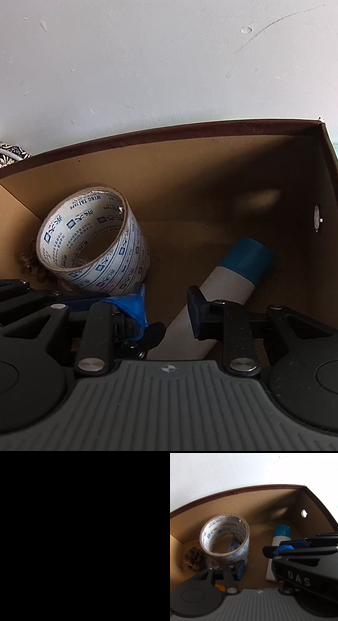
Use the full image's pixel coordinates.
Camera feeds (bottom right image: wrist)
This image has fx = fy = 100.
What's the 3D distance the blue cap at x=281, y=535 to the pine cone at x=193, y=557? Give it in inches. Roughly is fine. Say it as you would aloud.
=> seven inches
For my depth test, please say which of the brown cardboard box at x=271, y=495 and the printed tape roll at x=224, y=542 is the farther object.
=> the printed tape roll
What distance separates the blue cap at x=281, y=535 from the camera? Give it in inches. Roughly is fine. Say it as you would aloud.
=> eight inches
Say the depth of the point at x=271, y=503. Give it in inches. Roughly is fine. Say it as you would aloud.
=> seven inches
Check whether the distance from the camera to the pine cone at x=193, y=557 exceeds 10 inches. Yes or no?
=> no
